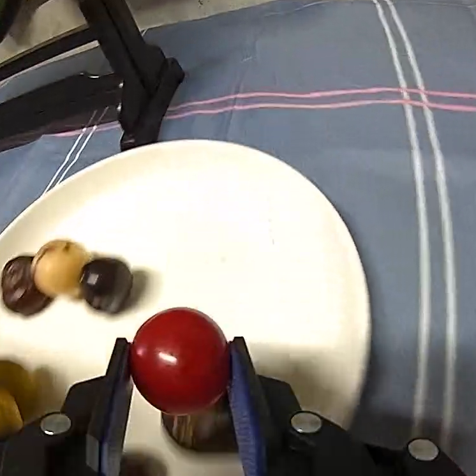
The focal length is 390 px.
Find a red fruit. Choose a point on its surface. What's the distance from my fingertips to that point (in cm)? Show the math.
Where the fingertips would meet: pixel (186, 358), depth ≈ 12.9 cm
Red fruit: pixel (178, 350), depth ≈ 10.6 cm
Forward = object depth - fingertip depth = 10.6 - 12.9 = -2.3 cm
Right of the fingertips ≈ -0.2 cm
Down from the fingertips ≈ -0.9 cm
Total distance = √(forward² + right² + down²) = √((-2.3)² + (-0.2)² + (-0.9)²) = 2.5 cm
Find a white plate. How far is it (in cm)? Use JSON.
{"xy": [228, 232], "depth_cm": 22.9}
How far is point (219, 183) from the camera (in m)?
0.237
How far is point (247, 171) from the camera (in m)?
0.223
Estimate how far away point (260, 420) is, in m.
0.081
